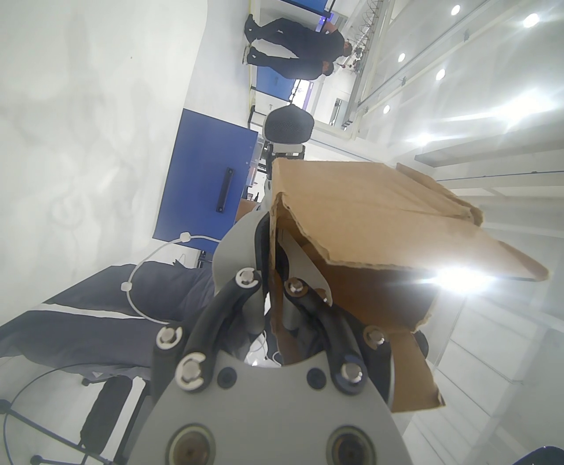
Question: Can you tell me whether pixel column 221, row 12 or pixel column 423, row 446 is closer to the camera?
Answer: pixel column 221, row 12

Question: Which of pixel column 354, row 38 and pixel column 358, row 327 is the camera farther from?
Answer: pixel column 354, row 38

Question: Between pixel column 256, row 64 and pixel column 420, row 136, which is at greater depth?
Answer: pixel column 420, row 136

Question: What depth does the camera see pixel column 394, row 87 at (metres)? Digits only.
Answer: 5.06

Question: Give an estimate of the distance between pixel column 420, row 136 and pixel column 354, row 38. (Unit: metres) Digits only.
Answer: 3.12

